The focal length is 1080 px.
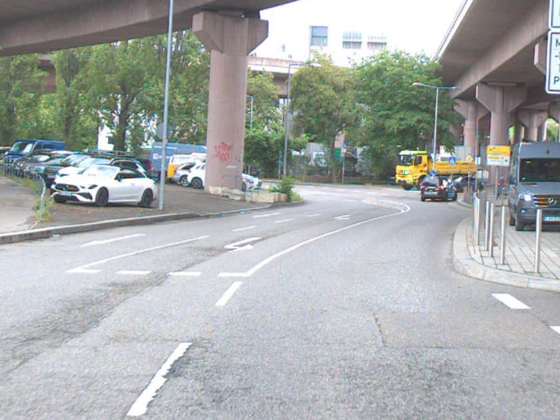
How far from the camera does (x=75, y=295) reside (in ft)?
45.4

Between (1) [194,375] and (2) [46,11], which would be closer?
(1) [194,375]

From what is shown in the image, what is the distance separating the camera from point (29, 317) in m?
11.7

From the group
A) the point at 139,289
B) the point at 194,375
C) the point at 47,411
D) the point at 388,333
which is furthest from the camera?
the point at 139,289

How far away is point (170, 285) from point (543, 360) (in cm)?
740

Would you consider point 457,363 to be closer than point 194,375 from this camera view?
No

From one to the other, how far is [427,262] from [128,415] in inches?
516

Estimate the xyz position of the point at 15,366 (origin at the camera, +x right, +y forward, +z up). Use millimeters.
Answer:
(-2101, 8809, -1188)

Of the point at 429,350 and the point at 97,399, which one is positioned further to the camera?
the point at 429,350

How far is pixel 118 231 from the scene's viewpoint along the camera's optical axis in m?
29.2

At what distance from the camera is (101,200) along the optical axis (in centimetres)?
3769

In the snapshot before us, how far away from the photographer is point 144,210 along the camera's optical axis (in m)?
37.7

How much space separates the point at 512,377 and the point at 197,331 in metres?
3.57

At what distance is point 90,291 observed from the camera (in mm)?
14496

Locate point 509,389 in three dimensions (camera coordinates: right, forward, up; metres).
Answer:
(1.70, 7.93, -1.26)

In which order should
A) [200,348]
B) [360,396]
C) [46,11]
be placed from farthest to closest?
[46,11], [200,348], [360,396]

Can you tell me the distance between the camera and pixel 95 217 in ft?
105

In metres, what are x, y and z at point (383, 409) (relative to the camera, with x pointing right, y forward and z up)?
(0.70, 7.24, -1.27)

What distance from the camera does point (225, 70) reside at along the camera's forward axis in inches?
2255

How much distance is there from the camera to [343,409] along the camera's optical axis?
7275 millimetres

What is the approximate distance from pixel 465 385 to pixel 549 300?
235 inches

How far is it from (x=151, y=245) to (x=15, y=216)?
25.4ft

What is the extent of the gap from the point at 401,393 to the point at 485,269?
29.6ft
